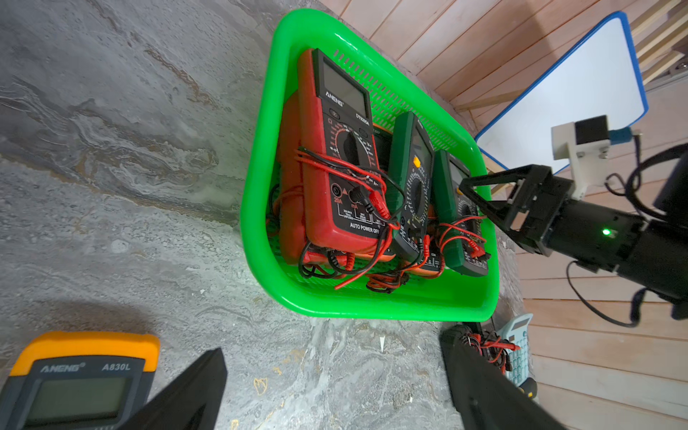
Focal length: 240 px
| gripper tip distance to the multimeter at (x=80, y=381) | 17.0 cm |
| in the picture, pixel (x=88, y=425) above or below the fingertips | below |
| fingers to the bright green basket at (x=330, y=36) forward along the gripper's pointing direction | 23.0 cm |
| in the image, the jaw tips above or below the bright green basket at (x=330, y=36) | below |
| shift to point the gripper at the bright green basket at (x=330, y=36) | 0.7 cm left, 13.2 cm up |
